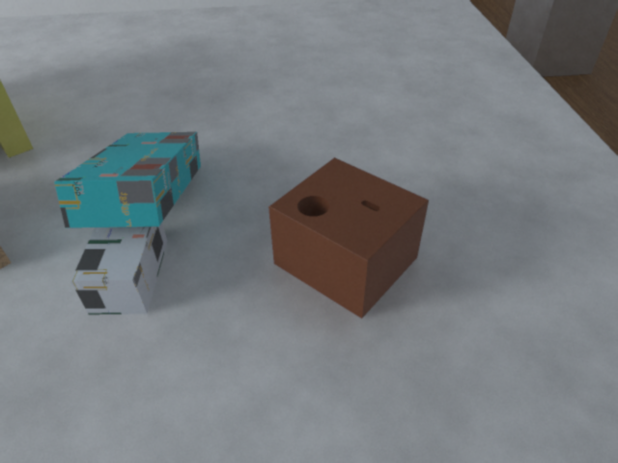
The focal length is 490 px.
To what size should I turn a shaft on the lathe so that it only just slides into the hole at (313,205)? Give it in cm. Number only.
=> 2.4
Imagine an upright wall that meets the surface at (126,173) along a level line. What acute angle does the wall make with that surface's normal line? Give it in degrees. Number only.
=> 20
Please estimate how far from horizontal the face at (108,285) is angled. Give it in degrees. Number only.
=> 88
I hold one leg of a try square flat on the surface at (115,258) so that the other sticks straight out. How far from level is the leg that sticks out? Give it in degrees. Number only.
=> 90
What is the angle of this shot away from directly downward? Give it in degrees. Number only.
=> 46
